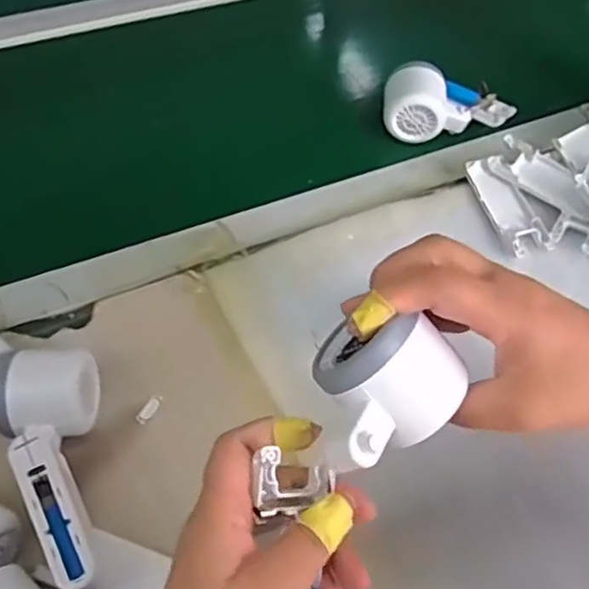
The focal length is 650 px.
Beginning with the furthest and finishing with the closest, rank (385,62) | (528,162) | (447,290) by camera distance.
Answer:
(385,62) > (528,162) > (447,290)

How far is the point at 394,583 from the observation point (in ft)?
1.307

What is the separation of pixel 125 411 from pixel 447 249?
0.894 ft

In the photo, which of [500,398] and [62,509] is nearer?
[500,398]

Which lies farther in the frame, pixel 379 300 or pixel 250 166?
pixel 250 166

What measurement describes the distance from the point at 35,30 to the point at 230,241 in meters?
0.536

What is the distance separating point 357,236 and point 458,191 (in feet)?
0.346

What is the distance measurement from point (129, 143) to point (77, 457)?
604mm

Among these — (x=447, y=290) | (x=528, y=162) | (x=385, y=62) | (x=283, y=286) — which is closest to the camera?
(x=447, y=290)

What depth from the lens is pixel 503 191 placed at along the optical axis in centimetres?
57.3

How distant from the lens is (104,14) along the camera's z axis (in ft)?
2.944

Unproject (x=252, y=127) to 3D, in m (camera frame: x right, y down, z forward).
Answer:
(-0.058, -0.243, 0.964)

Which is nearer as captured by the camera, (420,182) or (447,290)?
(447,290)

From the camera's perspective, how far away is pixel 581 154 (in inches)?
23.37

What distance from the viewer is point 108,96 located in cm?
92.5

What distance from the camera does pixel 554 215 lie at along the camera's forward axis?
0.557m

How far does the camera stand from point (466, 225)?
555 millimetres

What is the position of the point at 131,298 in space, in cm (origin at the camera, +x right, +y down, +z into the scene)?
(-12.5, 0.3, 51.8)

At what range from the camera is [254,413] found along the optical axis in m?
0.466

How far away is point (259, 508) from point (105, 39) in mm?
798

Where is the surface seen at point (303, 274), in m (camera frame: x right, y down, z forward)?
(0.008, -0.016, 0.533)

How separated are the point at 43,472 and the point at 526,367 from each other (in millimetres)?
287

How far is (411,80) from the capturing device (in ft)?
2.001
